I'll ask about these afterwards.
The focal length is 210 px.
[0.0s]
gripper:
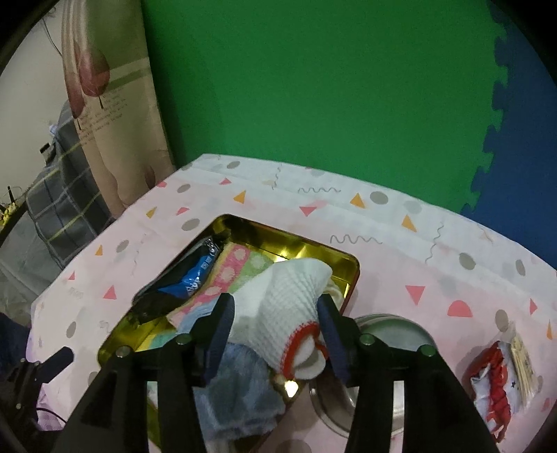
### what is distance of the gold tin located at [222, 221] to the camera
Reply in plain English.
The gold tin located at [222, 221] is at a depth of 0.255 metres.

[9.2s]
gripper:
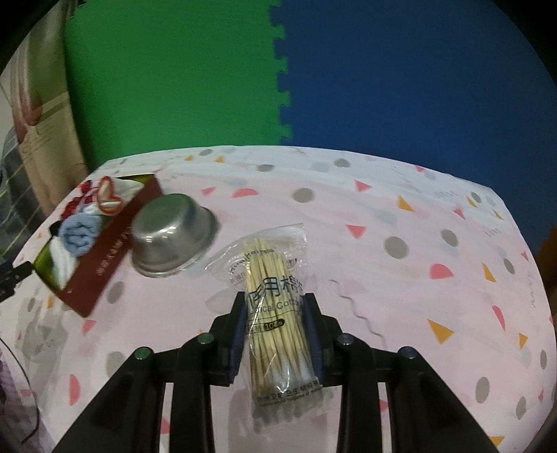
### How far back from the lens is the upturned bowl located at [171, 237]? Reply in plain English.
Seen from the camera, the upturned bowl located at [171, 237] lies at a depth of 0.213 metres.

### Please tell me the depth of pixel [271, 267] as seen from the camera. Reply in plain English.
The distance between the lens and pixel [271, 267] is 0.126 metres.

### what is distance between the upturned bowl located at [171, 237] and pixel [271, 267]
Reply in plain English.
Taking depth into account, the upturned bowl located at [171, 237] and pixel [271, 267] are 0.142 metres apart.

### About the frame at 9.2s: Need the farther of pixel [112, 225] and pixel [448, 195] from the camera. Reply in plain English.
Between pixel [112, 225] and pixel [448, 195], the greater distance from the camera belongs to pixel [448, 195].

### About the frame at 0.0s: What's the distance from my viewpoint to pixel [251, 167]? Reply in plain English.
Looking through the camera, pixel [251, 167] is about 0.429 metres away.

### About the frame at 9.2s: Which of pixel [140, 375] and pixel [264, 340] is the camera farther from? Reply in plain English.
Out of pixel [140, 375] and pixel [264, 340], the one further from the camera is pixel [264, 340].

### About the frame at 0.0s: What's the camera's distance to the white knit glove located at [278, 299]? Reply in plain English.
Measured from the camera, the white knit glove located at [278, 299] is 0.127 metres away.

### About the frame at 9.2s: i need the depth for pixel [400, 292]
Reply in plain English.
The depth of pixel [400, 292] is 0.186 metres.

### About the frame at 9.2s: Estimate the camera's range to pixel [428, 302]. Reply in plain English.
The z-distance from the camera to pixel [428, 302] is 0.173 metres.

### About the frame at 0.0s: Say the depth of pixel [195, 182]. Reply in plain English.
From the lens, pixel [195, 182] is about 0.428 metres away.

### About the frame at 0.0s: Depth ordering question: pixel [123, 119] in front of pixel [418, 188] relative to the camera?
nope

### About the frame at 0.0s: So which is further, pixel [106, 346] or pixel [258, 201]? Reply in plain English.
Between pixel [106, 346] and pixel [258, 201], the one lying at greater depth is pixel [258, 201].

